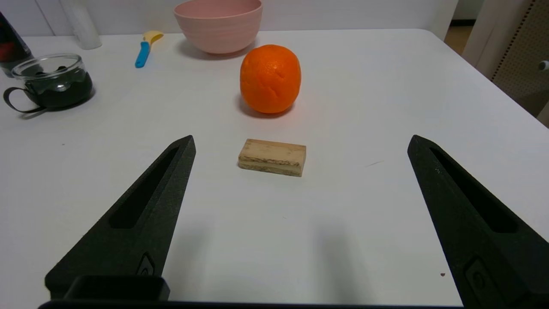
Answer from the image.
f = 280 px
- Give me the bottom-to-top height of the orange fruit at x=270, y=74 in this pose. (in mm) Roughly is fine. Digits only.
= 73
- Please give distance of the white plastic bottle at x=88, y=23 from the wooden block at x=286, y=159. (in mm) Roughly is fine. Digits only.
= 516
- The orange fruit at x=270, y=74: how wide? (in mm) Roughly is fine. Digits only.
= 70
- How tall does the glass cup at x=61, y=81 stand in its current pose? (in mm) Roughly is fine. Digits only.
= 50
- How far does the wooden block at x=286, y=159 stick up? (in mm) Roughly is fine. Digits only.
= 15
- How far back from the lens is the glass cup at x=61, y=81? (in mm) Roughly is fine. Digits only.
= 347
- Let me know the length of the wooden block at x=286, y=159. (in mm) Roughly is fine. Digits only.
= 64
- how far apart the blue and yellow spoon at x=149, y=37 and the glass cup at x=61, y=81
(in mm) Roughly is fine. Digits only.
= 263
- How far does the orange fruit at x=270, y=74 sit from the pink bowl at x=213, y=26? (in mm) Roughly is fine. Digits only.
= 181
